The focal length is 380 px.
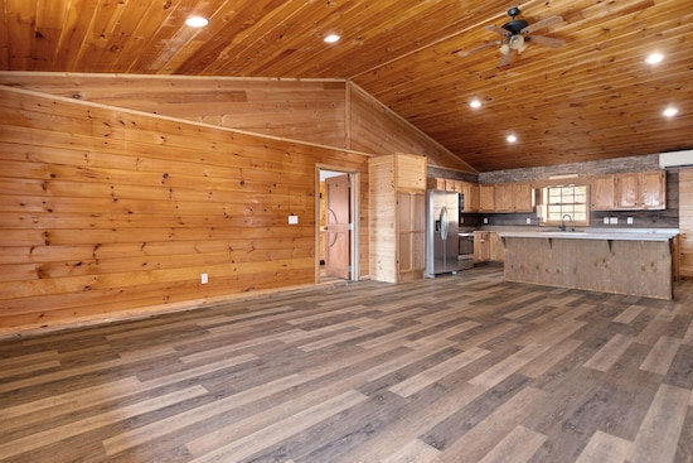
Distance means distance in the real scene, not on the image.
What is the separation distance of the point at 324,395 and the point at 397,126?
20.6ft

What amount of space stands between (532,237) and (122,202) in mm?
6182

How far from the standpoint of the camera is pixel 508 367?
2919mm

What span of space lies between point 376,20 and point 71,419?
4.40m

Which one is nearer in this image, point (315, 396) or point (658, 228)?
point (315, 396)

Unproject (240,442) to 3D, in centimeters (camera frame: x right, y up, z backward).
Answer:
(-55, -109, -196)

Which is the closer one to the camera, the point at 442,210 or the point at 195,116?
the point at 195,116

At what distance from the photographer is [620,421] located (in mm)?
2156

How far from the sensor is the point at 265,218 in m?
5.60

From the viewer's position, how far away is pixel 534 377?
2742mm

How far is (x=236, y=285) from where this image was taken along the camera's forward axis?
17.4 ft

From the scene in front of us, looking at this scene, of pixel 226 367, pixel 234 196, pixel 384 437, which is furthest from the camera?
pixel 234 196

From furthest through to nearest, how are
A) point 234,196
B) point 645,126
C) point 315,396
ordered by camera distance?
point 645,126
point 234,196
point 315,396

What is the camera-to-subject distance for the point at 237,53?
443 centimetres

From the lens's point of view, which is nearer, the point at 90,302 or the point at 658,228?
the point at 90,302

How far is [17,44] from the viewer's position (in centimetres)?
319

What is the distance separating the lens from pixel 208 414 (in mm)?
2246

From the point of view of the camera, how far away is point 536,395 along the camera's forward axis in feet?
8.12

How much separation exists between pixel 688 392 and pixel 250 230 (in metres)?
4.80

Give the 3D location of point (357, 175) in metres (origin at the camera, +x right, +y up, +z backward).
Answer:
(0.19, 1.03, -6.97)

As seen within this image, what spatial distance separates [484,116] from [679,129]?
10.4 ft

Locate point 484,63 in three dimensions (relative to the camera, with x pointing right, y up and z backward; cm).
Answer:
(199, 243, -545)

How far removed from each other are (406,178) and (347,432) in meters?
5.38
